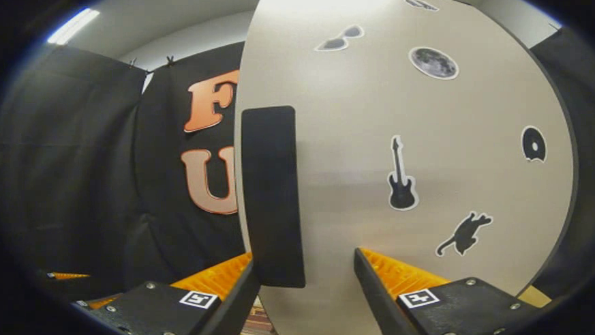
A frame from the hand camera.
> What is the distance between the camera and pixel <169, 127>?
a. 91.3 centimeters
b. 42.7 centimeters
a
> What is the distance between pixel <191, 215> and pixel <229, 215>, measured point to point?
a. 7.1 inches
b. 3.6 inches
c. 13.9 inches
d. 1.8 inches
a
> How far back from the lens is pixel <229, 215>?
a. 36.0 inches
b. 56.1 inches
a
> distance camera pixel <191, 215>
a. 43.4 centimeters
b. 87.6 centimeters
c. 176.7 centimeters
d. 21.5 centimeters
b
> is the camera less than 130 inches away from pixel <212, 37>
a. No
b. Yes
b
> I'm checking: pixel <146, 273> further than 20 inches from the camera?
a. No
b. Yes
b
